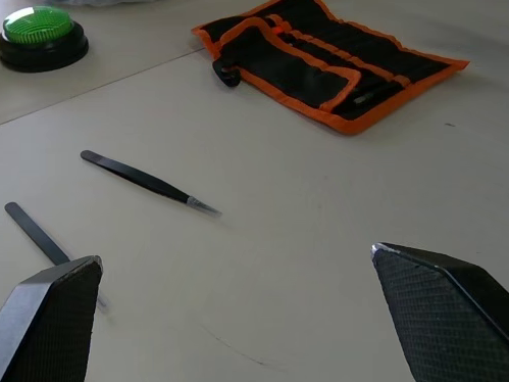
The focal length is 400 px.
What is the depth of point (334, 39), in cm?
38.8
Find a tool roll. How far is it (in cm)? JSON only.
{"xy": [345, 74], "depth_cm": 33.0}
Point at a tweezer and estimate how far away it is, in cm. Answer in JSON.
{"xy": [128, 173], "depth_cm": 27.3}
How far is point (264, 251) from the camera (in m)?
0.231
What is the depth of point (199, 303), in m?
0.209
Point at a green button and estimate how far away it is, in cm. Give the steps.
Location: (34, 25)
Edge pixels: (3, 25), (72, 25)
Size in pixels = 72 − 3 = 69 px
Physical size ≈ 6.4 cm
Depth = focal length × physical size ÷ size in pixels = 400 × 6.4 ÷ 69 = 37.1 cm
